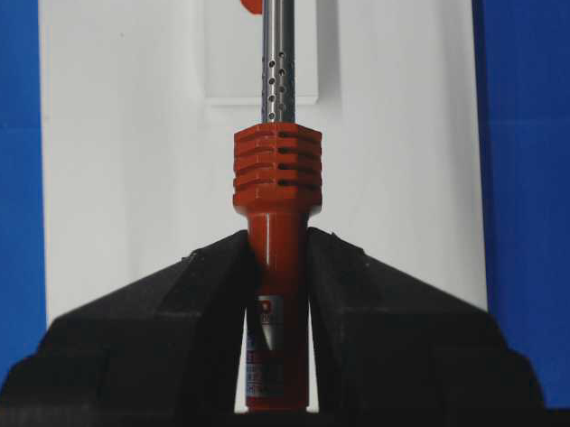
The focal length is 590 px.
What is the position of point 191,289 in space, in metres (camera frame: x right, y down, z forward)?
(-0.015, 0.013, 0.096)

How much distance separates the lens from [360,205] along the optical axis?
1.011 ft

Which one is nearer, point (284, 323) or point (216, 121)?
point (284, 323)

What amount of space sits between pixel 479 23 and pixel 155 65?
175 millimetres

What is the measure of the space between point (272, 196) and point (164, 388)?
81 millimetres

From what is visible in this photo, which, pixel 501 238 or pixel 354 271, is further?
pixel 501 238

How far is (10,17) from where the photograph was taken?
31.4cm

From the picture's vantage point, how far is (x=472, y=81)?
1.026ft

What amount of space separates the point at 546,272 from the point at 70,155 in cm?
25.9

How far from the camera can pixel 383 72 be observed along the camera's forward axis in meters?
0.31

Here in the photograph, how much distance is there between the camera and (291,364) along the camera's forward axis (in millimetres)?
141

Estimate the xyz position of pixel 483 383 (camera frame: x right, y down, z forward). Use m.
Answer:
(0.024, 0.021, 0.072)

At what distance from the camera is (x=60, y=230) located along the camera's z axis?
0.30 m

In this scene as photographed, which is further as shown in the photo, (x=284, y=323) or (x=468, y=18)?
(x=468, y=18)

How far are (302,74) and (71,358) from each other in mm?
242

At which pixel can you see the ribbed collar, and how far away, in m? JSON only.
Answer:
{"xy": [277, 171], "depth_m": 0.146}

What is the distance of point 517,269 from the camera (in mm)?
312

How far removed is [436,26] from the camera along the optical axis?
31.4 centimetres
